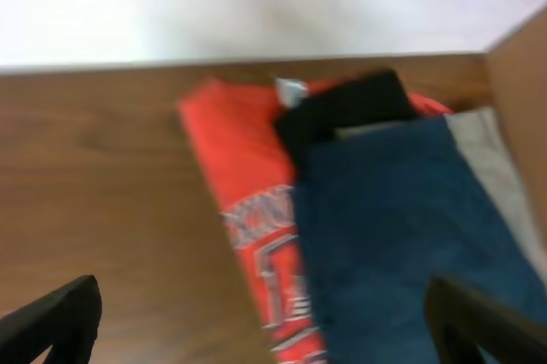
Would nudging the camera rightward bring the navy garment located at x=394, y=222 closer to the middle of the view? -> yes
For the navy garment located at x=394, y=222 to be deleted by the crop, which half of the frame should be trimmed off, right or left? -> right
